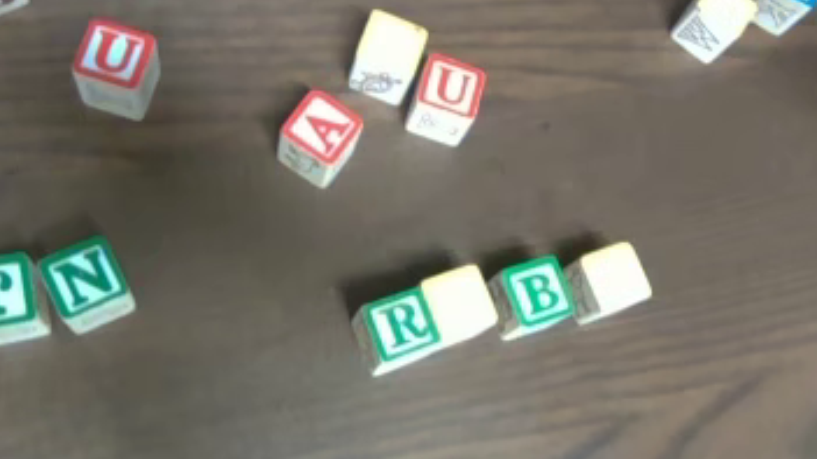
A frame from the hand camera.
Query: Is the pale block at <394, 40> less than 6.2 cm wide? True or false?
Result: true
Query: The green-lettered block at <84, 280>: which way does the pale block at <394, 40> have to move to get there, right or left?
Result: left
Query: Ignoring left and right, is the green-lettered block at <84, 280> up or down from the pale block at <394, 40> in the picture?
Result: down
Query: Is the width of the green-lettered block at <84, 280> too great for fingers that open to 5 cm? True or false?
Result: false
